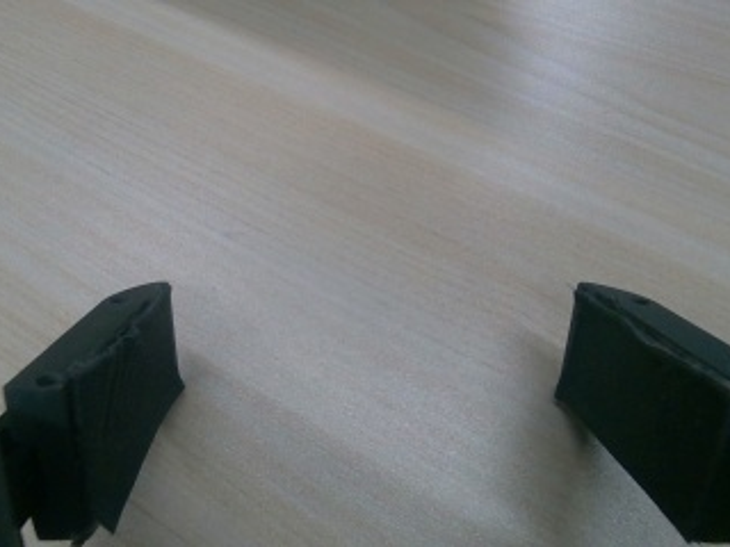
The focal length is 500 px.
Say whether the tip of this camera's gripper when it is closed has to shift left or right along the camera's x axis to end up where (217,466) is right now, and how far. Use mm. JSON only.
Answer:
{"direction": "left", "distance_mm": 28}

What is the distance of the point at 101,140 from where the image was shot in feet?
0.43

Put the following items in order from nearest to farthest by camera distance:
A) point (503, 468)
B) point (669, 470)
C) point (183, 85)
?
1. point (669, 470)
2. point (503, 468)
3. point (183, 85)

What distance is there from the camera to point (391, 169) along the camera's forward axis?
132 mm

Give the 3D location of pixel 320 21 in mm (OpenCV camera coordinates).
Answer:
(-15, -82, 160)

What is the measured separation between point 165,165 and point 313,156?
0.130ft

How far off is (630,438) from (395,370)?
44 millimetres

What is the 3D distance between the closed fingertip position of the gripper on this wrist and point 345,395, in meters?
0.02

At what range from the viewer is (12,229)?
115mm

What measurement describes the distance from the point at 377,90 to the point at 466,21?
4.4 centimetres

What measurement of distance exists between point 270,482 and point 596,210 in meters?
0.10

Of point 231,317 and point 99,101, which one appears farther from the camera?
point 99,101

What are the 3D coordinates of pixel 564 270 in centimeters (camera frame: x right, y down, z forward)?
(4.7, -0.1, 12.1)

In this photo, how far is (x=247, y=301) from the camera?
0.364 feet

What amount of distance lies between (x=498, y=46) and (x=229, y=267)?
0.11 meters

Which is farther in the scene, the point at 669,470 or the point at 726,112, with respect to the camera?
the point at 726,112

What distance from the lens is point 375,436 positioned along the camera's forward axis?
0.10m

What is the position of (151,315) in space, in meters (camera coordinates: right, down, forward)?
(-0.034, 0.007, 0.077)

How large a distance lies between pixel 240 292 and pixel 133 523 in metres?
0.05

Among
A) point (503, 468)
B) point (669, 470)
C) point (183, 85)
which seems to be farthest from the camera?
point (183, 85)

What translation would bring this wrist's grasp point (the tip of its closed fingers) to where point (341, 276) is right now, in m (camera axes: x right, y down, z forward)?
(-0.005, -0.008, 0.003)

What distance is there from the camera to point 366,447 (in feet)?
0.32

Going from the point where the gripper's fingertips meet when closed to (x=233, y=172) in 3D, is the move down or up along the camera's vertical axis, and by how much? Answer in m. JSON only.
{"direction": "up", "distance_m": 0.035}

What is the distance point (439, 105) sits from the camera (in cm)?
14.5

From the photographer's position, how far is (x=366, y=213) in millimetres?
125

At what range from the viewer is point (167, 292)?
0.08m

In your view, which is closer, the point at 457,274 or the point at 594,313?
the point at 594,313
